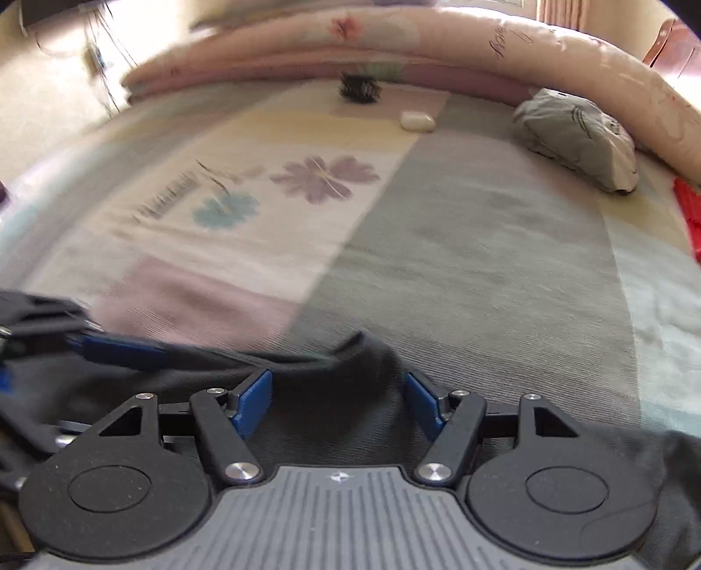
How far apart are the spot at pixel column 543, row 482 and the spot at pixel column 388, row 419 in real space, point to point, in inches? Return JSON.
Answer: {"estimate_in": 3.8}
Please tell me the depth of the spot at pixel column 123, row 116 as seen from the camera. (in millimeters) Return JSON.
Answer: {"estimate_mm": 763}
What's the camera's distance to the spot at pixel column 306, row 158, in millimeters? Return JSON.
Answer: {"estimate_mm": 364}
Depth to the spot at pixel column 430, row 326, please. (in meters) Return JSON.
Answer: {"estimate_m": 0.194}
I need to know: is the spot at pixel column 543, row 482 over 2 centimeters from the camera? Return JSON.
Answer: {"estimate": true}
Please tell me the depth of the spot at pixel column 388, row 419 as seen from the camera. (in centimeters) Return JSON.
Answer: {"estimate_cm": 14.2}
